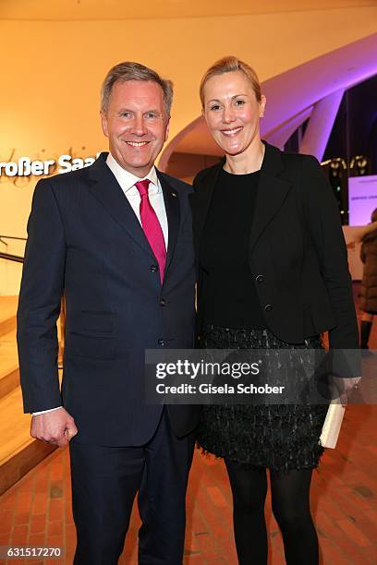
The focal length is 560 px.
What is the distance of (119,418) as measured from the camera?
1811 mm

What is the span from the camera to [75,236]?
1759 millimetres

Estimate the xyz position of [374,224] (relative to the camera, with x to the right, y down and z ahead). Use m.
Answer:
(2.13, -0.66, 6.39)

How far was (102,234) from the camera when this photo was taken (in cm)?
178

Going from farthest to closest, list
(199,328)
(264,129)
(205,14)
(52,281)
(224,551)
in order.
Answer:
(264,129) → (205,14) → (224,551) → (199,328) → (52,281)

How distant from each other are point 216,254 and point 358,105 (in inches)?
711

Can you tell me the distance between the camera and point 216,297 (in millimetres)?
1950

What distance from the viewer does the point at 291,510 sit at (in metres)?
1.87

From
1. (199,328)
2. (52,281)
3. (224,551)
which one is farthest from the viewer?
(224,551)

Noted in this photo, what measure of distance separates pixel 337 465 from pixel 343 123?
16761 millimetres

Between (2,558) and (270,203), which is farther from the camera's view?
(2,558)

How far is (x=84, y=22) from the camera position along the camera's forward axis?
8.80 metres

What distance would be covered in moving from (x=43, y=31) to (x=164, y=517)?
28.5ft

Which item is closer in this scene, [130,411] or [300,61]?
[130,411]

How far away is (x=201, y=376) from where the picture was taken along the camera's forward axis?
1961 mm

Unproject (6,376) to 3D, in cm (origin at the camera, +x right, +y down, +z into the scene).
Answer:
(-162, 83, 496)

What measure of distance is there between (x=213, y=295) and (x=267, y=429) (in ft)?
1.63

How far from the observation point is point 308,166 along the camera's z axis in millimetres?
1945

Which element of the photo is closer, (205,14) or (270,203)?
(270,203)

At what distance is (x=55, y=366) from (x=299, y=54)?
8504 mm

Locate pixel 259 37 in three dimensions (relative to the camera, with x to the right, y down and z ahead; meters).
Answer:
(1.13, -3.93, 8.93)

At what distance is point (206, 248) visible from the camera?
6.43 feet

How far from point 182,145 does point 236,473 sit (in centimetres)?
1490
